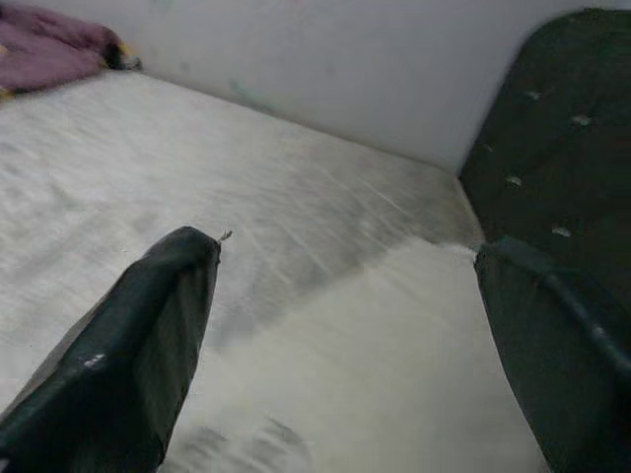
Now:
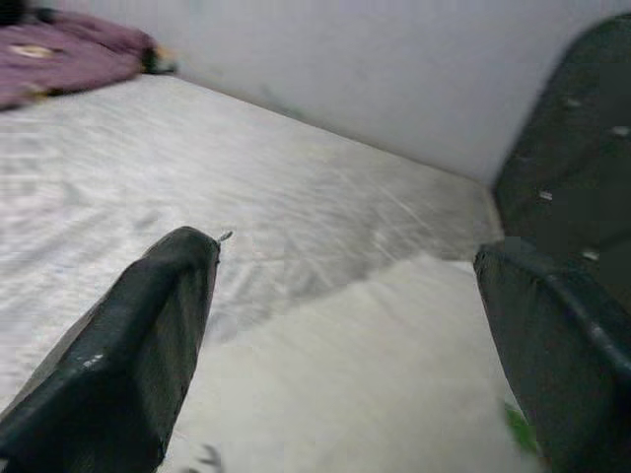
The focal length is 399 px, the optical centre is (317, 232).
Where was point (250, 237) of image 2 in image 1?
[248, 233]
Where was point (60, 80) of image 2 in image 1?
[22, 79]
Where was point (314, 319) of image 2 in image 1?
[337, 304]
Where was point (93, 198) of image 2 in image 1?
[84, 201]
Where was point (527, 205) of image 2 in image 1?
[497, 190]
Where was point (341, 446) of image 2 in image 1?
[394, 411]
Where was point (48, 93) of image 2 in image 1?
[11, 93]
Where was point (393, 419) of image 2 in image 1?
[432, 384]
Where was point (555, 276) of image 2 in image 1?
on the gripper
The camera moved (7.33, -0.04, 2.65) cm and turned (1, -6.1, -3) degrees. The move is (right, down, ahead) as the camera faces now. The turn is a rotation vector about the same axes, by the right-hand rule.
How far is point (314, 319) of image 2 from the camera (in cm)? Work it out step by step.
In image 1: (337, 304)
Lens distortion: small
Without the rotation = (337, 304) rotated by (-1, 6.1, 3) degrees = (376, 314)
Shift in x = 376 - 314 = 62 px
Pixels from centre = 376 - 317 = 59 px
Depth = (focal length * move right - pixels from centre * move ahead) / shift = (399 * 7.33 - 59 * 2.65) / 62 = (2924.67 - 156.35) / 62 = 2768.32 / 62 = 44.7 cm
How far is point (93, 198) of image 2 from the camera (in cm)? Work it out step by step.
In image 1: (84, 201)
Lens distortion: small
Without the rotation = (84, 201) rotated by (-1, 6.1, 3) degrees = (140, 199)
Shift in x = 140 - 93 = 47 px
Pixels from centre = 140 - 317 = -177 px
Depth = (focal length * move right - pixels from centre * move ahead) / shift = (399 * 7.33 - (-177) * 2.65) / 47 = (2924.67 - (-469.05)) / 47 = 3393.72 / 47 = 72.2 cm
